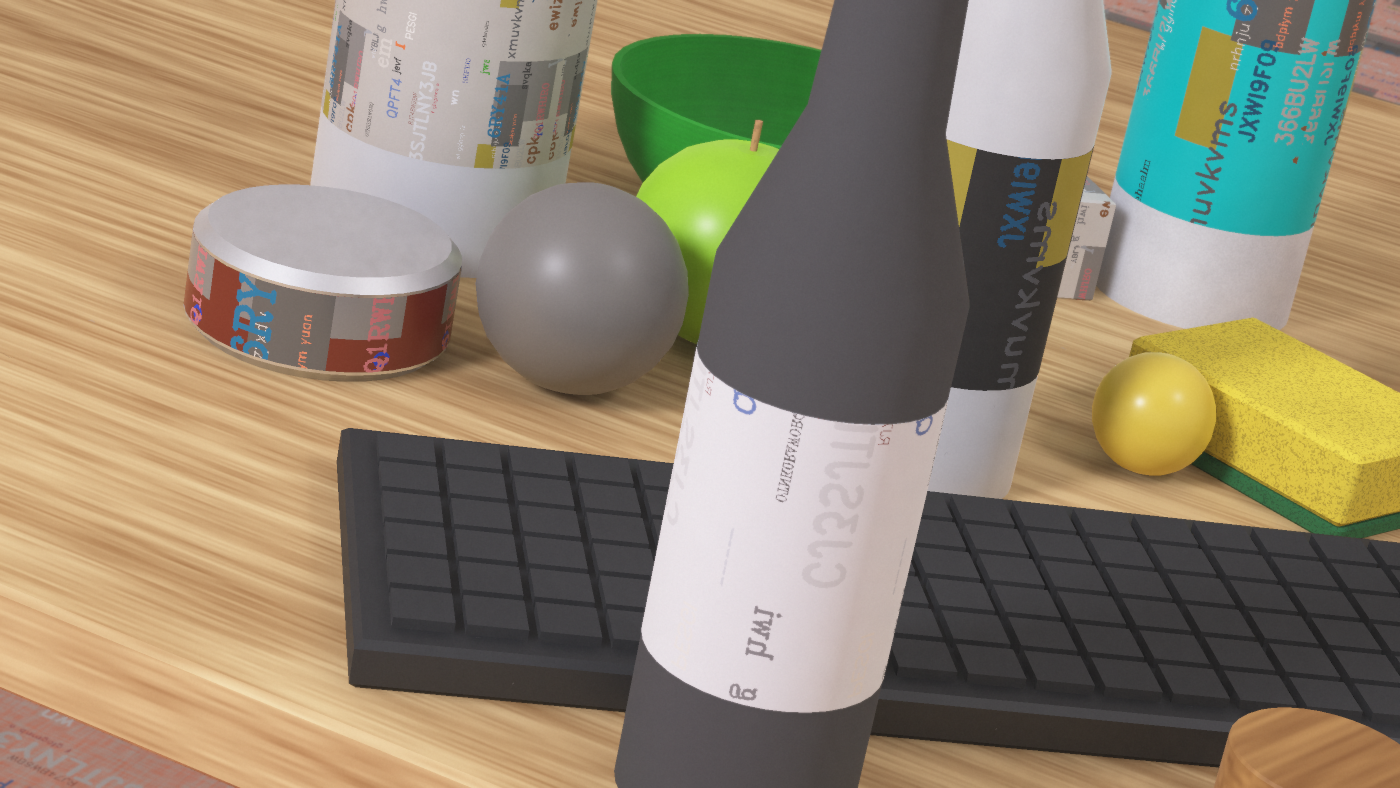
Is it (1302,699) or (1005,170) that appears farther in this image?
(1005,170)

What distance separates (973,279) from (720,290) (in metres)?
0.23

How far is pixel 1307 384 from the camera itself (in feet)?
3.30

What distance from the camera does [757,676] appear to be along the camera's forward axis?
0.71 meters

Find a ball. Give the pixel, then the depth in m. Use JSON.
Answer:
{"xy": [582, 288], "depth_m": 0.927}

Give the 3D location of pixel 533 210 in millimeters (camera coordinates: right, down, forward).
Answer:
(-51, -57, 942)

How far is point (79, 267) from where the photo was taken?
99.0cm

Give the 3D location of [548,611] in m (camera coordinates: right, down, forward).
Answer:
(-0.039, 0.056, 0.792)

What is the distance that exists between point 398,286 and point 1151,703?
0.890 feet

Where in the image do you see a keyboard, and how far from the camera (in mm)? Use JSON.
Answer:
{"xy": [973, 629], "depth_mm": 827}

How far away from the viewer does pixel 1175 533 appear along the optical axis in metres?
0.91

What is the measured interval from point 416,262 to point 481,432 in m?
0.06

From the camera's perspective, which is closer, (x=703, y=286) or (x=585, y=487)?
(x=585, y=487)

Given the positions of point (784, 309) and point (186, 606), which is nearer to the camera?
point (784, 309)

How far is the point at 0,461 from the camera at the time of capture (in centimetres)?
85.2

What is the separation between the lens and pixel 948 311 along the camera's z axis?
691mm

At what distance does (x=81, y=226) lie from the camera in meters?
1.02

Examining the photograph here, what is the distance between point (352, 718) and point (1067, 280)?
17.65 inches

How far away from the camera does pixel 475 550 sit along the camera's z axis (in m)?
0.82
